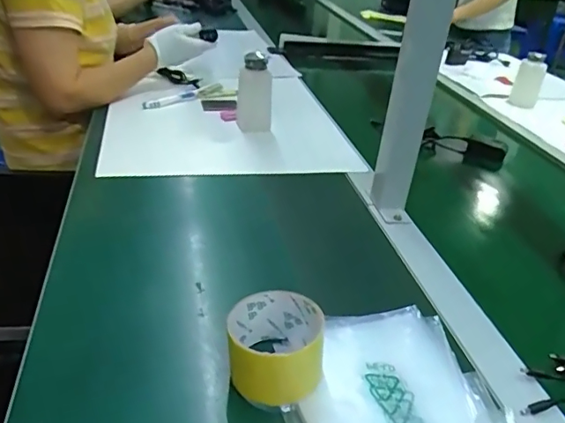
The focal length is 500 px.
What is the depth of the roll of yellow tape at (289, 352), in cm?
43.2
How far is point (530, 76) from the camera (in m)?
1.20
